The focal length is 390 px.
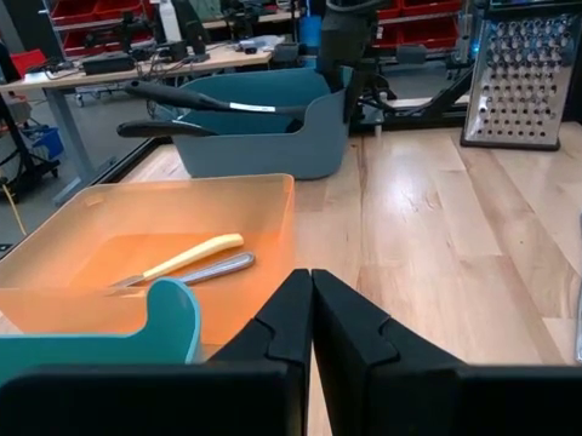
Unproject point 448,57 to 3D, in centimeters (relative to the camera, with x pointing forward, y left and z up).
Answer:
(482.3, -189.7, 194.6)

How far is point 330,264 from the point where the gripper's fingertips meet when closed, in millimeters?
297

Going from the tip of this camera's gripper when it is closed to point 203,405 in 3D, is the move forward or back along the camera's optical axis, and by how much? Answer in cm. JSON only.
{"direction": "back", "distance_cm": 7.5}

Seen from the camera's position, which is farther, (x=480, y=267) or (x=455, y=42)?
(x=455, y=42)

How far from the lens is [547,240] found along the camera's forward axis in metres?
0.401

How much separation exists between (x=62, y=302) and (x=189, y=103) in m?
0.370

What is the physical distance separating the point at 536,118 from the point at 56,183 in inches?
136.53

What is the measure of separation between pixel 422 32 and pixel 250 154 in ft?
17.770

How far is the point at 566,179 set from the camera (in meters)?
0.503

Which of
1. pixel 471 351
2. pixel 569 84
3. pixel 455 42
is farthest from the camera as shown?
pixel 455 42

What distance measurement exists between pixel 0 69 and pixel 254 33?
2134 mm

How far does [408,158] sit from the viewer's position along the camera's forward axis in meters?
0.609

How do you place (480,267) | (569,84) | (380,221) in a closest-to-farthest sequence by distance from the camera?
1. (480,267)
2. (380,221)
3. (569,84)

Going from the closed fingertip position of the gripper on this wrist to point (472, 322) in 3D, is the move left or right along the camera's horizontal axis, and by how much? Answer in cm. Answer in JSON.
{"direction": "right", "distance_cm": 14.1}

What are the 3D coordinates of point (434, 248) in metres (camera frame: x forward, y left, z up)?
(0.411, -0.148, -0.032)

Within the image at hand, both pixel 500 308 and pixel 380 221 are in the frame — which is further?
pixel 380 221

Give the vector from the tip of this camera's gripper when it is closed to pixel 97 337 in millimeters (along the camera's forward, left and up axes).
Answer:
(128, 126, -54)

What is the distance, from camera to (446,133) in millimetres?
680

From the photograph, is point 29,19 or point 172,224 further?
point 29,19

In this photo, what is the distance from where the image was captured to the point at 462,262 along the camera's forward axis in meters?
0.387

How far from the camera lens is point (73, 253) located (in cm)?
42.0

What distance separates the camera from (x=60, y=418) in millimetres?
35

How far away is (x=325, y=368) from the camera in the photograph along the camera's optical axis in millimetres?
86

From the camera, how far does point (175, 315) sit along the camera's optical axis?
212 mm

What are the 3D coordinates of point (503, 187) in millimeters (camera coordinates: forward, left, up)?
(505, -269, 39)

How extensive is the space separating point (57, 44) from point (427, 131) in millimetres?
5941

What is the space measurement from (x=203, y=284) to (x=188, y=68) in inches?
81.68
